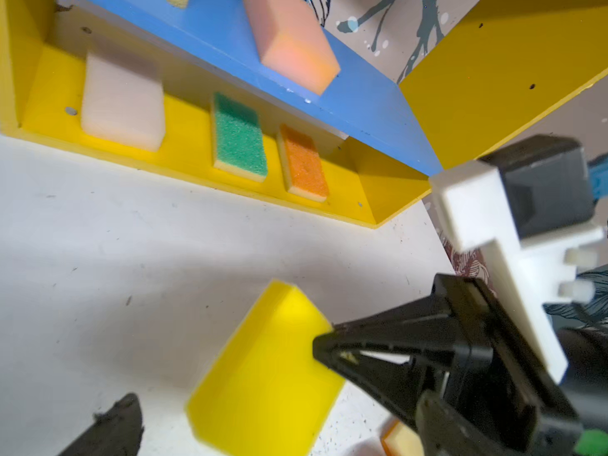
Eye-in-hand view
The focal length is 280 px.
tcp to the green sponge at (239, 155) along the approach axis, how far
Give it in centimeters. 29.7 cm.
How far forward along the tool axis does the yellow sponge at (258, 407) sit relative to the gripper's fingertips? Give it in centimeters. 3.7 cm.
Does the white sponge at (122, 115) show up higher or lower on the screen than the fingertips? Higher.
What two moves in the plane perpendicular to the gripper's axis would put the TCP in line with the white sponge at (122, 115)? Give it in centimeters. 14.4 cm left and 7.0 cm up.
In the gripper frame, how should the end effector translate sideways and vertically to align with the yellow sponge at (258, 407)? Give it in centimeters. 0.9 cm left and 5.3 cm down.
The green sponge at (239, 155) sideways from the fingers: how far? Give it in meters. 0.043 m left.
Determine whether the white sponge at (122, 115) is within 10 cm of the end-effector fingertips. Nope.
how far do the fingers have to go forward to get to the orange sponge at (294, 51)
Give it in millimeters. 220 mm.
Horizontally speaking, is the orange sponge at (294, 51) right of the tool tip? Yep.
